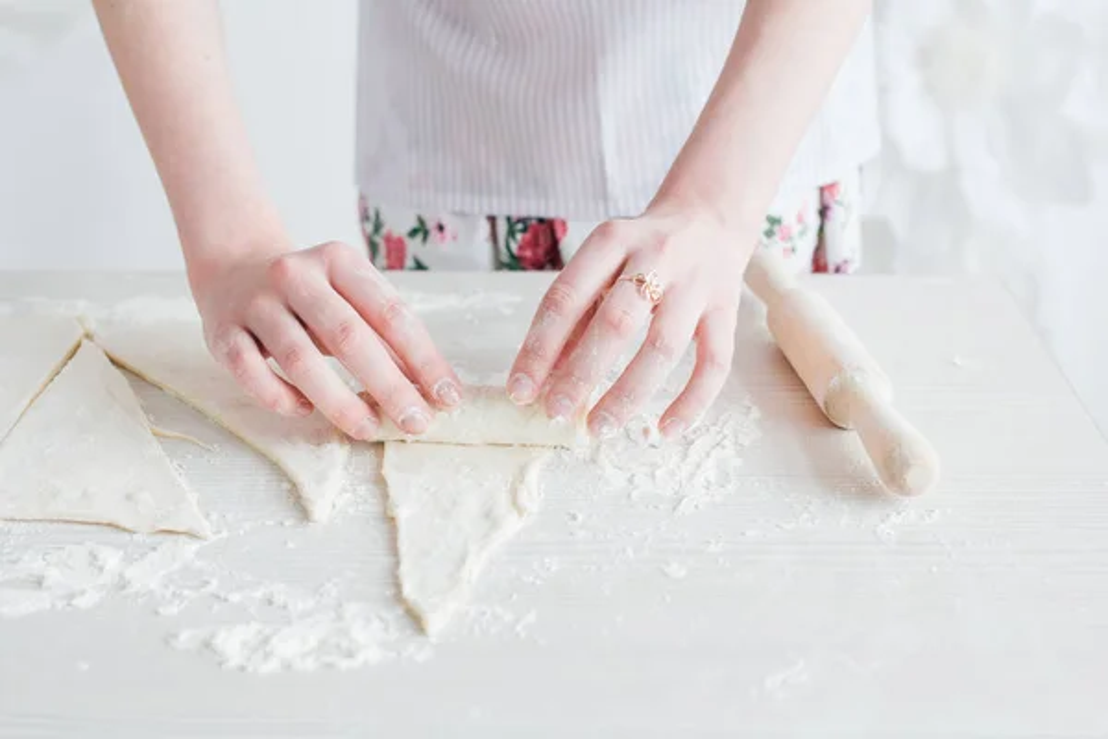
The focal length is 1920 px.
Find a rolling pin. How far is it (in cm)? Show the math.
Position in the image: (843, 375)
Endpoints: (754, 255), (926, 490)
Size in pixels = sqrt((926 - 754)^2 + (490 - 255)^2) = 291 px
True size ≈ 16.7 cm
Distance from the camera = focal length * true size / size in pixels = 1920 * 16.7 / 291 = 110.2 cm
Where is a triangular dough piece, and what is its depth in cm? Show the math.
Position in the image: (231, 405)
Endpoints: (100, 322), (342, 483)
Size in pixels = sqrt((342 - 100)^2 + (483 - 322)^2) = 291 px
True size ≈ 16.8 cm
Distance from the camera = focal length * true size / size in pixels = 1920 * 16.8 / 291 = 110.8 cm
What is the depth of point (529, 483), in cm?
103.8
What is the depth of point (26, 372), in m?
1.143
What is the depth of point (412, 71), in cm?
134.1
